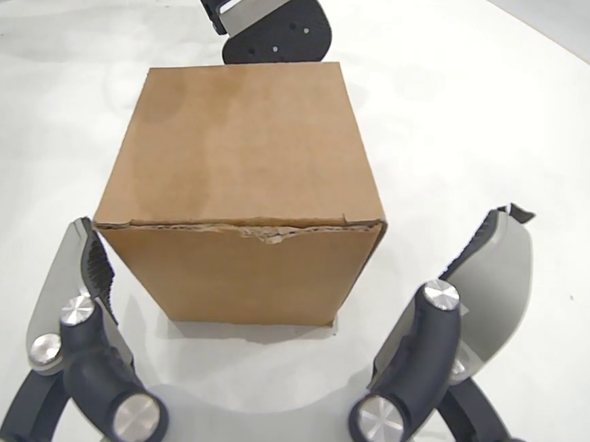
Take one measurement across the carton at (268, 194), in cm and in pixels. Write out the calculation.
Actual size ~ 7.4 cm
Opposite edges: (101, 199), (378, 192)
Size in pixels = sqrt((378 - 101)**2 + (199 - 192)**2) = 277 px
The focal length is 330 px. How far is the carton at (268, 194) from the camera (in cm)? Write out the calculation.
Distance from the camera = focal length * actual size / size in pixels = 330 * 7.4 / 277 = 8.8 cm
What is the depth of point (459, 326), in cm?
7.0
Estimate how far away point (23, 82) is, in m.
0.286
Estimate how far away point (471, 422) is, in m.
0.066
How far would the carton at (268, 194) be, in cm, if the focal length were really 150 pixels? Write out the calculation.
Distance from the camera = focal length * actual size / size in pixels = 150 * 7.4 / 277 = 4.0 cm
